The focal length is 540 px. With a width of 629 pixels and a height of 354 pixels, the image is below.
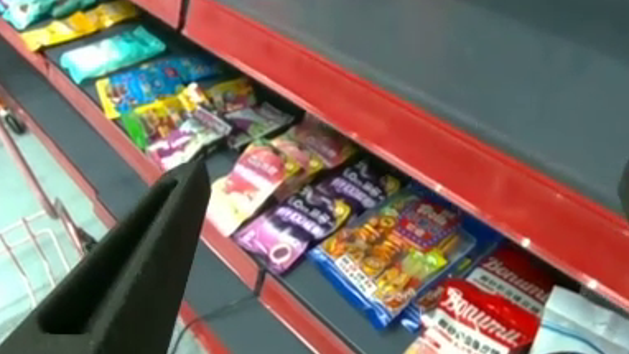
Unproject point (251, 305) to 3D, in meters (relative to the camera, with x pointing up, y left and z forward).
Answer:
(-0.290, 0.137, 1.235)

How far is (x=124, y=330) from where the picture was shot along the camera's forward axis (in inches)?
3.52

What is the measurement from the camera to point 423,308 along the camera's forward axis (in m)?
0.687

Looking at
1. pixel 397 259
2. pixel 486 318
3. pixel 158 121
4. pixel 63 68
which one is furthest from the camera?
pixel 63 68

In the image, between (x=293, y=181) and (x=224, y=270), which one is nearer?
(x=293, y=181)

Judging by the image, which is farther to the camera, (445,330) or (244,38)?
(445,330)

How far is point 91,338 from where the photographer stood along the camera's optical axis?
8.2 cm

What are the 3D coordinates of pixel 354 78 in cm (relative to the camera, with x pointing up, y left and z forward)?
(6.5, -2.8, 36.5)

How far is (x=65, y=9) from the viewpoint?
144.6 cm

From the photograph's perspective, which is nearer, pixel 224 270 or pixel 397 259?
pixel 397 259

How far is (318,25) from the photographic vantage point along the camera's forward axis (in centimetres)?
41.9

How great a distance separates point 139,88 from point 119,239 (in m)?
1.100

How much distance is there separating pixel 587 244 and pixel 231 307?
41.86 inches

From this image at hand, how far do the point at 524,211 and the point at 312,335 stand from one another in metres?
0.490

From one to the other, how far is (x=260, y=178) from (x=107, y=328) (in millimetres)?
805

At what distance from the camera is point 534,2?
0.431m

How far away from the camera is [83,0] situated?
58.16 inches

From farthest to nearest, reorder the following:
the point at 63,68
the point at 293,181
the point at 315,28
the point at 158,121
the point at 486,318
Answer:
the point at 63,68
the point at 158,121
the point at 293,181
the point at 486,318
the point at 315,28

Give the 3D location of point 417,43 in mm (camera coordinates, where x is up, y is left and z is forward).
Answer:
(95, -75, 390)

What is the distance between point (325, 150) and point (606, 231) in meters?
0.724

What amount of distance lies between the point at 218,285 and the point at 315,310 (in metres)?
0.613

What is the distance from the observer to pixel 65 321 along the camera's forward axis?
0.289ft

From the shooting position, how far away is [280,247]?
79.7 centimetres
